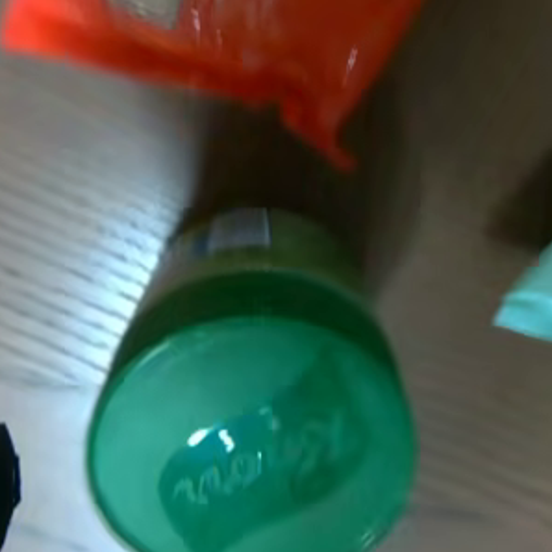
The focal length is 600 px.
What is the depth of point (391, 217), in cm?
19.4
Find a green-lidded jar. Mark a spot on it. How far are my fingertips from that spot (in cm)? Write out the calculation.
Where the fingertips would meet: pixel (299, 458), depth ≈ 9.5 cm
Green-lidded jar: pixel (254, 445), depth ≈ 12.0 cm
Ahead = object depth - fingertip depth = 12.0 - 9.5 = 2.5 cm
Right of the fingertips ≈ -0.9 cm
Down from the fingertips ≈ 0.6 cm
Total distance = √(ahead² + right² + down²) = √(2.5² + (-0.9)² + 0.6²) = 2.7 cm
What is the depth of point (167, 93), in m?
0.177
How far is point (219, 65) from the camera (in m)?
0.148
